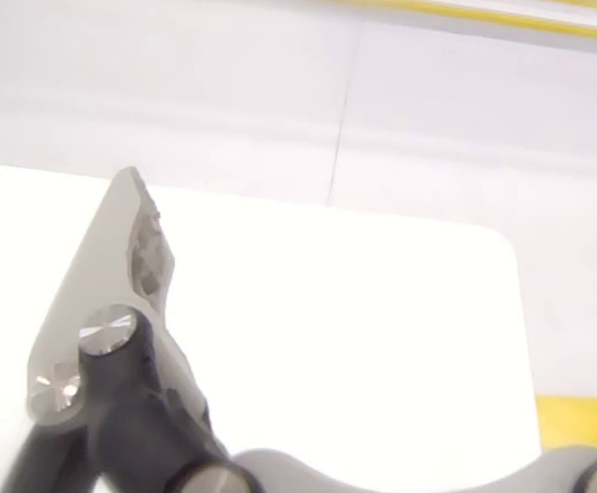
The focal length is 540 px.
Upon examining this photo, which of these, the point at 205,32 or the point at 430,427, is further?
the point at 205,32

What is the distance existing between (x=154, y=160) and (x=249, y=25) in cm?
64.1

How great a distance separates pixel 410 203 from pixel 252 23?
89.1 cm

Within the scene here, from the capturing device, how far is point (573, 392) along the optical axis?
1046 mm

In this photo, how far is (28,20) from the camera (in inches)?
70.09

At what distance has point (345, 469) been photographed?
0.367 m

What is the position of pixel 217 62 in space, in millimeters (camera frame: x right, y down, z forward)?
(-250, -547, 1657)

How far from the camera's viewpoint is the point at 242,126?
1.493 m

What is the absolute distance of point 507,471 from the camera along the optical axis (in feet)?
1.183

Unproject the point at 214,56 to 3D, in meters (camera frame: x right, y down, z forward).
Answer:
(-0.259, -0.569, 1.670)

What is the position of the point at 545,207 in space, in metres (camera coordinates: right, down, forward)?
(0.619, -0.088, 1.306)

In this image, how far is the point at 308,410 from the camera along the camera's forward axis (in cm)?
39.2

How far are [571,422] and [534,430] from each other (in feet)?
2.496

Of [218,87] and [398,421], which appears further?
[218,87]

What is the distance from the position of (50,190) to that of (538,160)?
1.246 metres

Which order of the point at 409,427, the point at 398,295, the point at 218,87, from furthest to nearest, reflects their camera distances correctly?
the point at 218,87 → the point at 398,295 → the point at 409,427

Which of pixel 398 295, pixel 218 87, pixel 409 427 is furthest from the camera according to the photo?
pixel 218 87

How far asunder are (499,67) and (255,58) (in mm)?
782

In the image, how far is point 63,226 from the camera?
1.609ft

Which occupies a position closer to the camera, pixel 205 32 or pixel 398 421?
pixel 398 421

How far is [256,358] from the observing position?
16.38 inches

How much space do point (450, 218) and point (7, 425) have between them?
105.0 cm

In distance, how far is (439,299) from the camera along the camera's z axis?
43.8 centimetres
